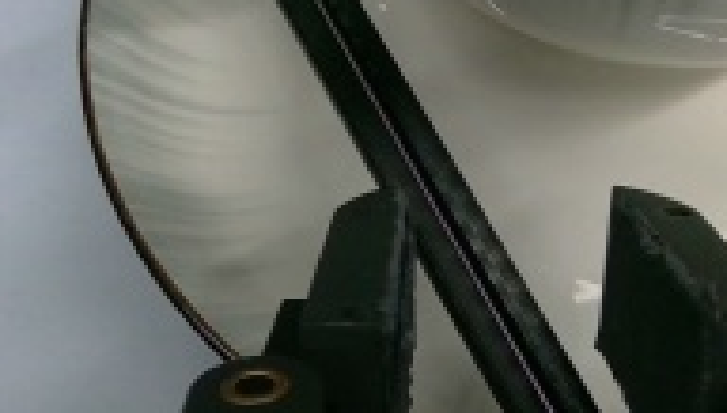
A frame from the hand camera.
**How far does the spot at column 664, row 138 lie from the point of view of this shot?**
approx. 0.147 m

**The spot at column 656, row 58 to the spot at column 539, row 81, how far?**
approx. 0.036 m

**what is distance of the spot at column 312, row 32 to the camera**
approx. 0.109 m

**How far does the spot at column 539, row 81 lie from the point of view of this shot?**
approx. 0.155 m

